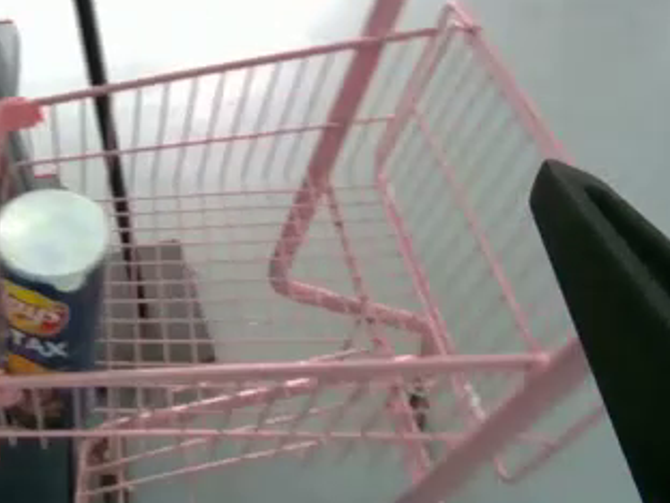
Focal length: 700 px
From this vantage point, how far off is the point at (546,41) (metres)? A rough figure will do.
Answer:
I'd say 2.08m.
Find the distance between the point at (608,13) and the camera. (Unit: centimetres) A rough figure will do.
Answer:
The point at (608,13) sits about 220cm away.
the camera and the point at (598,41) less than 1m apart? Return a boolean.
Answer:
false
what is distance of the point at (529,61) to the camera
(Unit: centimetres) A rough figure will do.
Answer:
It's about 202cm away.
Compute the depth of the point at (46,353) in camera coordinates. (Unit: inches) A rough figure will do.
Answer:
I'd say 17in.
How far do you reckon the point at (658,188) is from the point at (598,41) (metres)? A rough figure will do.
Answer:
Somewhere around 0.56m.
